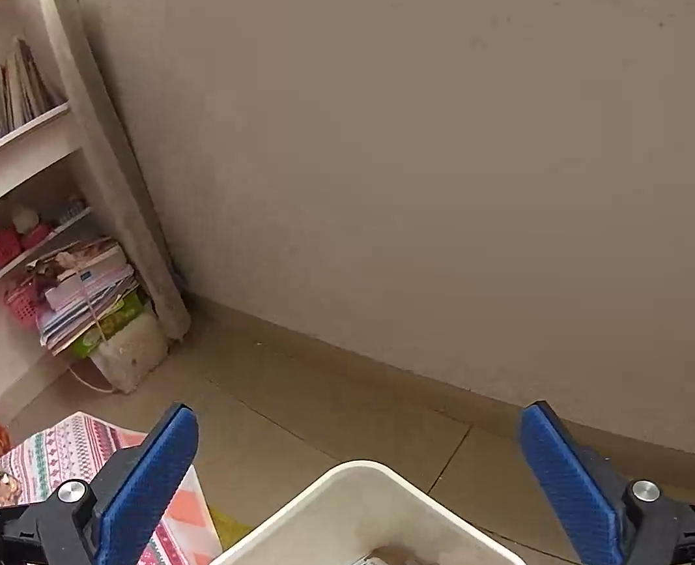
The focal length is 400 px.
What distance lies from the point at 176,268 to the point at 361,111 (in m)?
0.87

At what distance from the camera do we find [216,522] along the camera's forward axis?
56.2 cm

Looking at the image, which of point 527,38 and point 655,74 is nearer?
point 655,74

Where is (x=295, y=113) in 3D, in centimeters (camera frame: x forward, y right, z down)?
(51.6, -7.3, -23.3)

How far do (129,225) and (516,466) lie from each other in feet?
3.23

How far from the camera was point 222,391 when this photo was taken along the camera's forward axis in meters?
0.88

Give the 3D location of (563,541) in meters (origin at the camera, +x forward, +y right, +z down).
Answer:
(0.411, 0.300, 0.361)

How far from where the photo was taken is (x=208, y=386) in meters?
0.91

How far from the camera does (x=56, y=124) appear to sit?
71.2cm

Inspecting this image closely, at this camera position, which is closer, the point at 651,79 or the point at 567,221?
the point at 651,79

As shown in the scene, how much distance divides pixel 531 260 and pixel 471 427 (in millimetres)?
349

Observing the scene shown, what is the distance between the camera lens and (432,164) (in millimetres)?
430

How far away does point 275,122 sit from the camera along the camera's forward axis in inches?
21.64

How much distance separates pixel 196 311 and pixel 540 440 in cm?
118.0

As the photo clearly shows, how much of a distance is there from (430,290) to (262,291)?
16.86 inches

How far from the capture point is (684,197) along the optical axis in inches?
10.21

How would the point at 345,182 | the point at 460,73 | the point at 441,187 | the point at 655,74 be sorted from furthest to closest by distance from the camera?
1. the point at 345,182
2. the point at 441,187
3. the point at 460,73
4. the point at 655,74

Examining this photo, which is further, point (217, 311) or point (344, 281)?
point (217, 311)

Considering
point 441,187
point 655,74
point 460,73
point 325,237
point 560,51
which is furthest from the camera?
point 325,237

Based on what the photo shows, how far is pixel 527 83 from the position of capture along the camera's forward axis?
309 millimetres

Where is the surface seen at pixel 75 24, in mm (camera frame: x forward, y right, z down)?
(639, -654, -622)

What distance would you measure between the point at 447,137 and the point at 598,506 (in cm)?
39.6

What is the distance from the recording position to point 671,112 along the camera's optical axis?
23.1 cm
